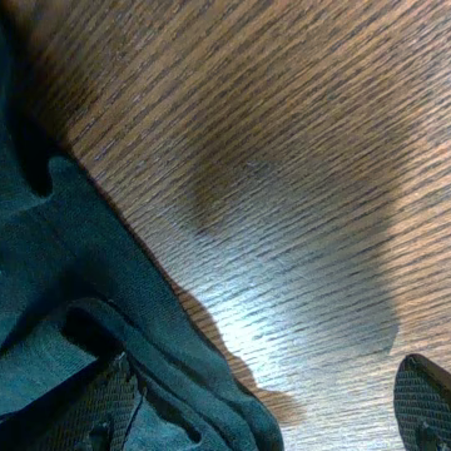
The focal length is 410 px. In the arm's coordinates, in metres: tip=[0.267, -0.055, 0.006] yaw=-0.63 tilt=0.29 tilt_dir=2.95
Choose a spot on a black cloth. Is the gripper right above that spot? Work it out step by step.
Black cloth: at (0, 243)
Going straight down, the gripper lands at: (279, 323)
Offset right in the picture ≈ -0.080 m
Offset up in the picture ≈ 0.015 m
Picture right, in the arm's axes = (cos(yaw), sin(yaw)) = (cos(-0.63), sin(-0.63)) = (0.808, -0.589)
Picture up, in the arm's axes = (-sin(yaw), cos(yaw)) = (0.589, 0.808)
Move = offset right × picture right + offset up × picture up = -0.080 × (0.808, -0.589) + 0.015 × (0.589, 0.808) = (-0.056, 0.059) m
New position = tip + move = (0.267, -0.055) + (-0.056, 0.059) = (0.211, 0.004) m
Length of the move = √((-0.056)² + 0.059²) = 0.081 m
Lined up (within 0.02 m)? 0.081 ≥ 0.02, so no
